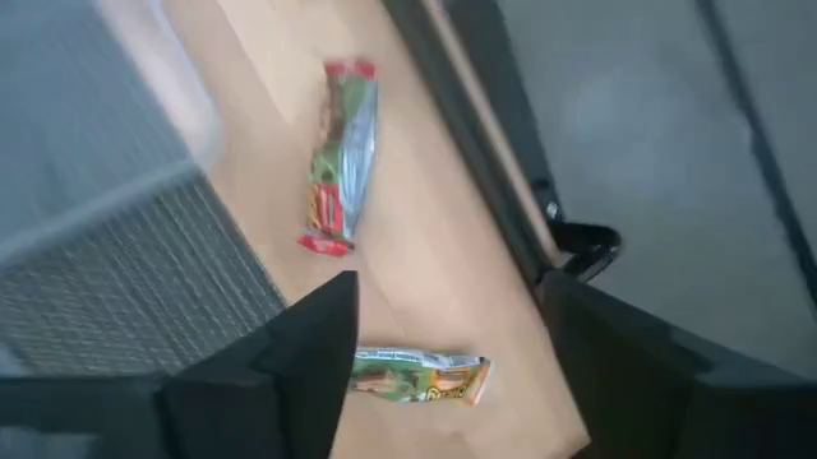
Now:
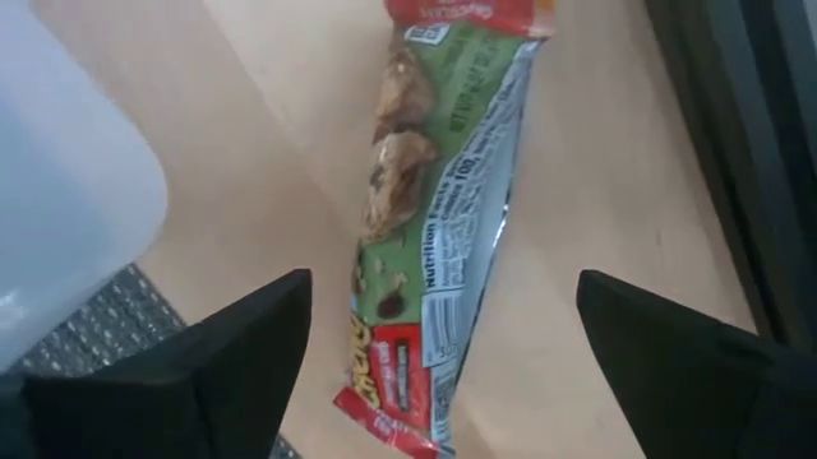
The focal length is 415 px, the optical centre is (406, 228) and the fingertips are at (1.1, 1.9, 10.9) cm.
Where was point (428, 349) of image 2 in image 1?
[341, 196]
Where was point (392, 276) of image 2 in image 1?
[327, 164]
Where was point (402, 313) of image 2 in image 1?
[331, 179]
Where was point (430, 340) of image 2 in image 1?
[342, 192]
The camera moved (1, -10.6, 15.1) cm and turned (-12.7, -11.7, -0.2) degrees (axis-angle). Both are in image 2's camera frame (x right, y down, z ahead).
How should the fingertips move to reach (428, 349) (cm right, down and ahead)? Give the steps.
Match in image 1: (341, 196)
Lens distortion: small
With the camera's turn undone = (341, 196) rotated by (12.7, 11.7, 0.2) degrees = (426, 101)
Shift in y = 101 − 349 = -248 px
Pixels from centre = 101 − 228 = -127 px
Depth = (focal length × move down − pixels from centre × move ahead) / shift = (415 × (-10.6) − (-127) × 15.1) / (-248) = (-4399 − (-1917.7)) / (-248) = -2481.3 / (-248) = 10.0 cm
Right of the camera = (x − centre x) × depth / focal length = (428 − 406) × 10.0 / 415 = 0.5 cm
Down from the camera = (y − centre y) × depth / focal length = (349 − 228) × 10.0 / 415 = 2.9 cm
Offset = (right, down, depth) − fingertips = (0.5, 2.9, 10.0) − (1.1, 1.9, 10.9) = (-0.6, 1.0, -0.9) cm
If I closed now, would that point be between the fingertips? yes
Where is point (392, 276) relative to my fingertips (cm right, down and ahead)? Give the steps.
Match in image 1: (327, 164)
Lens distortion: small
With the camera's turn undone = (327, 164) rotated by (12.7, 11.7, 0.2) degrees = (411, 67)
Shift in y = 67 − 276 = -209 px
Pixels from centre = 67 − 228 = -161 px
Depth = (focal length × move down − pixels from centre × move ahead) / shift = (415 × (-10.6) − (-161) × 15.1) / (-209) = (-4399 − (-2431.1)) / (-209) = -1967.9 / (-209) = 9.4 cm
Right of the camera = (x − centre x) × depth / focal length = (392 − 406) × 9.4 / 415 = -0.3 cm
Down from the camera = (y − centre y) × depth / focal length = (276 − 228) × 9.4 / 415 = 1.1 cm
Offset = (right, down, depth) − fingertips = (-0.3, 1.1, 9.4) − (1.1, 1.9, 10.9) = (-1.4, -0.8, -1.5) cm
If I closed now, would that point be between the fingertips? maybe
